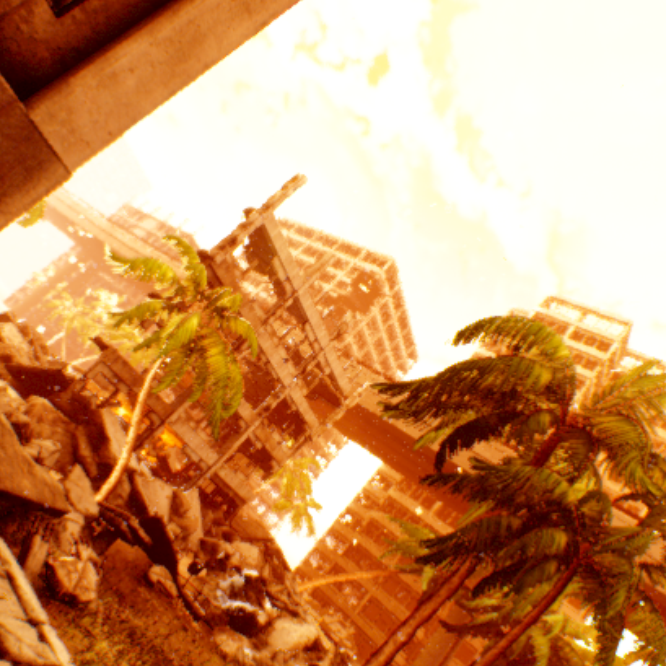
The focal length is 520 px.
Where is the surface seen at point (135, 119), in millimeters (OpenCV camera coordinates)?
(-979, -1043, 2559)

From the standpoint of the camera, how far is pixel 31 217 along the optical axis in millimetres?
29140

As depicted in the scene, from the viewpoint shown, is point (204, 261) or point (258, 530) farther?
point (258, 530)

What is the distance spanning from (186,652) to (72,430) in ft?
32.2

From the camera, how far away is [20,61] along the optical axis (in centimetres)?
223

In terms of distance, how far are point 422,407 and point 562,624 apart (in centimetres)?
1798

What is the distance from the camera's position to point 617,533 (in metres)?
8.48

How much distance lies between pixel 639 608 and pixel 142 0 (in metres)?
11.6

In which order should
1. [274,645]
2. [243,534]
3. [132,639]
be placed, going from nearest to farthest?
[132,639] → [274,645] → [243,534]

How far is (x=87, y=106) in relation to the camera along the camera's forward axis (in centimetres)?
237

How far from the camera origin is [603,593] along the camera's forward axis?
8.86 metres

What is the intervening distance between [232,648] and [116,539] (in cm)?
511

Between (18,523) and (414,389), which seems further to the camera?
(414,389)

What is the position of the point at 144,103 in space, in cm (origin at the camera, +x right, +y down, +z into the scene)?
(-94, -112, 256)

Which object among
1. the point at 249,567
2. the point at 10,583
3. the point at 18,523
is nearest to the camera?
the point at 10,583

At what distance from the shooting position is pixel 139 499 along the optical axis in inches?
756

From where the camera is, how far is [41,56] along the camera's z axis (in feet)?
7.47

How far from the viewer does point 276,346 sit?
1094 inches

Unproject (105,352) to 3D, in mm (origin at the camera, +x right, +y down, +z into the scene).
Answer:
(-9313, 852, 20651)

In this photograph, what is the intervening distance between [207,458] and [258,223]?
12552 millimetres

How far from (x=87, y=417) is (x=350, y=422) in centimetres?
3352

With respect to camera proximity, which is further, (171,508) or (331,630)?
(331,630)

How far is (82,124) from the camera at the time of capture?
2.39 meters
